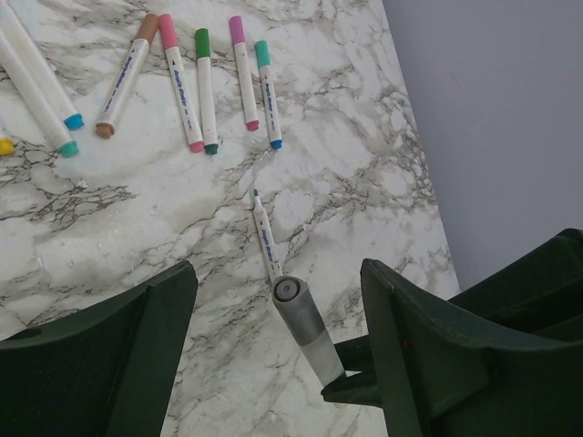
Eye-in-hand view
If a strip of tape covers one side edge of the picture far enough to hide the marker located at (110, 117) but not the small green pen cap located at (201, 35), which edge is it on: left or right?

Left.

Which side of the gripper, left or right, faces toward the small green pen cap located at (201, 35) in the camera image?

Left.

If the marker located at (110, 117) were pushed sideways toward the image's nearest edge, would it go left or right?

Left.

